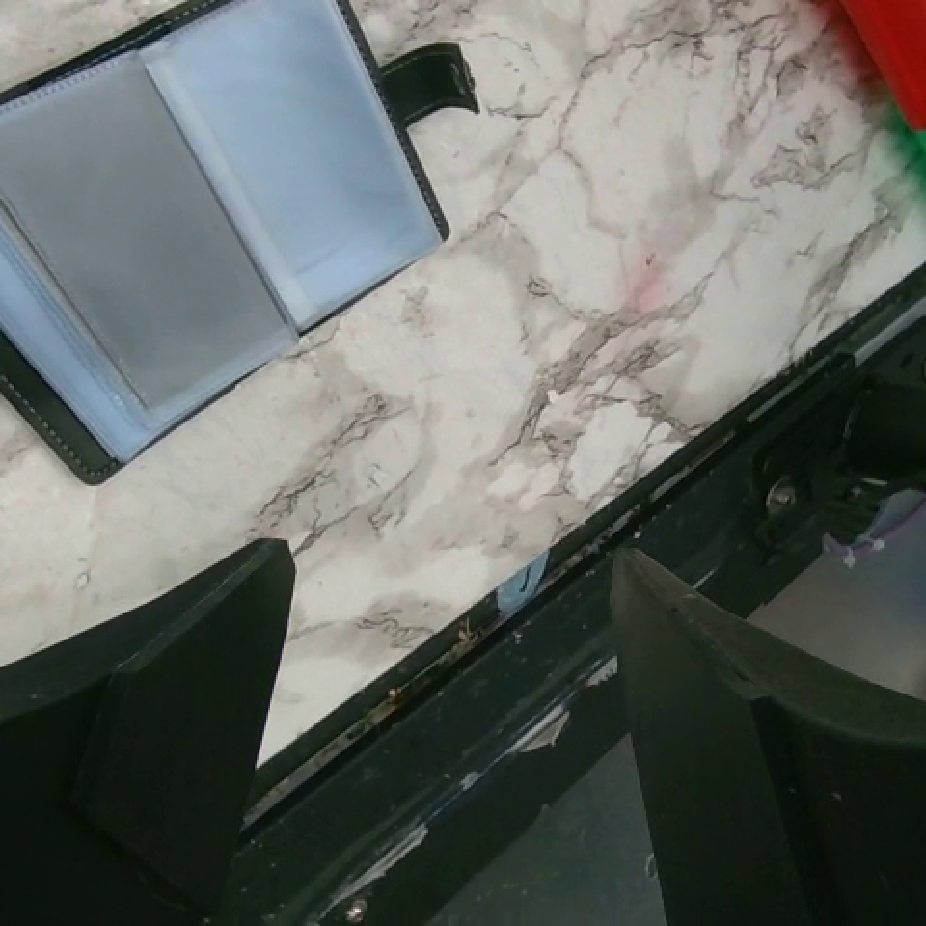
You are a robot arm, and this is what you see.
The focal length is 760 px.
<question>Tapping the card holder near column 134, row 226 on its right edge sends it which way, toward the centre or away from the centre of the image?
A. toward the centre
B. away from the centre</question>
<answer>B. away from the centre</answer>
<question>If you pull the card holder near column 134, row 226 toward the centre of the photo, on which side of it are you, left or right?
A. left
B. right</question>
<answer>B. right</answer>
